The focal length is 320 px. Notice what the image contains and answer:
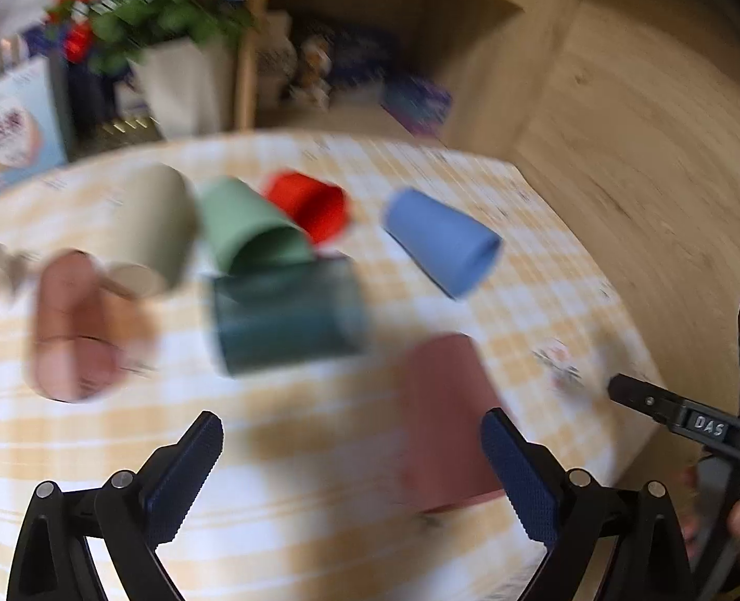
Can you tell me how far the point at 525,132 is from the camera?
1.837ft

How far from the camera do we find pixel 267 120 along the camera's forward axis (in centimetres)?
52.2

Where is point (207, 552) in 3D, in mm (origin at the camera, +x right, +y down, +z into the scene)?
(-92, 145, 123)

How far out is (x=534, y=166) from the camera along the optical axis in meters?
0.565

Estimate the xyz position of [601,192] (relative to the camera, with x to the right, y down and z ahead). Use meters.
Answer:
(0.410, -0.196, 0.434)

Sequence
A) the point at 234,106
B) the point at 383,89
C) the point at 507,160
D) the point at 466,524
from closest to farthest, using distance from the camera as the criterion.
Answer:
1. the point at 466,524
2. the point at 234,106
3. the point at 507,160
4. the point at 383,89

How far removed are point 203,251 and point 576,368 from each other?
1.291 feet

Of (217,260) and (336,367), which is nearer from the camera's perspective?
(217,260)

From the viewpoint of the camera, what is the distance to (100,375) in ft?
0.499

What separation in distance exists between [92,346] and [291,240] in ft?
0.519

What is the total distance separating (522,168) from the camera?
1.950ft

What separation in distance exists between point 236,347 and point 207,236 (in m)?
0.115

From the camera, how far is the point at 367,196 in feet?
1.233

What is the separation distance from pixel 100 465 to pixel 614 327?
1.915 feet

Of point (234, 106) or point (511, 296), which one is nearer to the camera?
point (511, 296)

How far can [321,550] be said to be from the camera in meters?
0.144

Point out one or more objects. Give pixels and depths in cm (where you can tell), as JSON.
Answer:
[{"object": "brown cup", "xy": [443, 422]}, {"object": "checked table", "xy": [300, 521], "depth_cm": 15.3}]

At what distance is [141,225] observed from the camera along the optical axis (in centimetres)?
19.1
